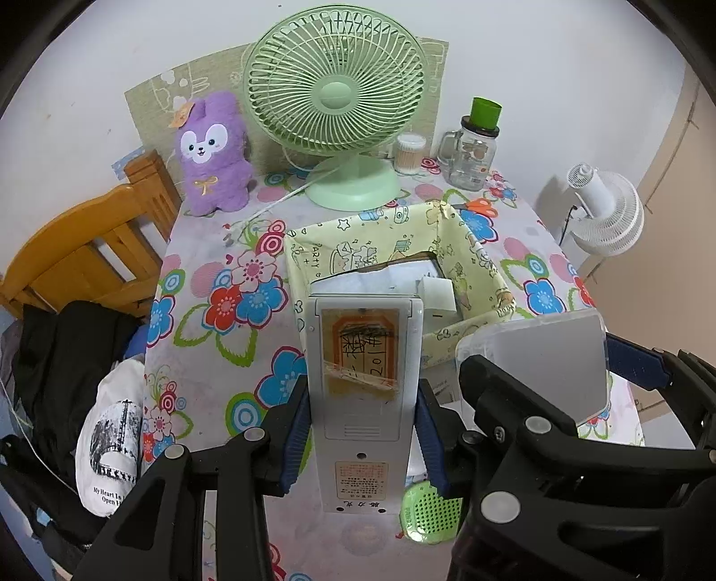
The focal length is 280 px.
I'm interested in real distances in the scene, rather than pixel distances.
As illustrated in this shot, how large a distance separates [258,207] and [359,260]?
9.77 inches

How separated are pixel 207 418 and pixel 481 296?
1.114ft

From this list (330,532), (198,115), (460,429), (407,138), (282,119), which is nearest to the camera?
(460,429)

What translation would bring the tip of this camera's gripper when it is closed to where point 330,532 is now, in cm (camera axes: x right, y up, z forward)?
(-3.0, -19.0, 8.3)

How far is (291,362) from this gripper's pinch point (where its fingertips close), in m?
0.194

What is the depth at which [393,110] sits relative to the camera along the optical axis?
10.12 inches

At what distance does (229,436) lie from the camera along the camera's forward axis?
25.9 centimetres

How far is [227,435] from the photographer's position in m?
0.260

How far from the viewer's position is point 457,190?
479mm

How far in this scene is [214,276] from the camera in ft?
1.206

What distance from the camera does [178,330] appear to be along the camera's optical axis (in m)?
0.321

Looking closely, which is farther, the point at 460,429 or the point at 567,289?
the point at 567,289

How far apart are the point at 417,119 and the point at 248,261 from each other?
0.443 metres

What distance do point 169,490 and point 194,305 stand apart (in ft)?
1.160

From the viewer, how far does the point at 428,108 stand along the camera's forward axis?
0.442 meters

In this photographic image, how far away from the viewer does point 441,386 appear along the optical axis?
294 millimetres

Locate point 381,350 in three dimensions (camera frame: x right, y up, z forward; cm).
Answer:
(0.8, -1.4, 10.1)

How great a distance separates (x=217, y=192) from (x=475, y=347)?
46.7 centimetres

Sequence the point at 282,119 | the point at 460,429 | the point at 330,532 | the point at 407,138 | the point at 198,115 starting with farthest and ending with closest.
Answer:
the point at 407,138, the point at 198,115, the point at 282,119, the point at 330,532, the point at 460,429

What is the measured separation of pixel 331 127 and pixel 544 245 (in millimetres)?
413

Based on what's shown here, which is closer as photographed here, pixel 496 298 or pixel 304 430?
pixel 304 430

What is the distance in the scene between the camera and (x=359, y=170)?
457 millimetres

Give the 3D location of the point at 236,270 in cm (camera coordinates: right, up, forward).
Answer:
(-18.3, 6.1, 37.2)

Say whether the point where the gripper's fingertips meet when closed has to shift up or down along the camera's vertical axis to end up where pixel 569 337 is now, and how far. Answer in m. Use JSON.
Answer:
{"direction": "up", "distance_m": 0.023}

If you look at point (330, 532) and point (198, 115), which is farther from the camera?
point (198, 115)

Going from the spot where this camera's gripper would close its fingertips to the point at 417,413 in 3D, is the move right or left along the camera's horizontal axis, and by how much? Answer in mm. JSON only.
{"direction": "right", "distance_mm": 23}

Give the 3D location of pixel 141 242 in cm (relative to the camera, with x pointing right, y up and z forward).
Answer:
(-53.0, 16.9, 49.1)
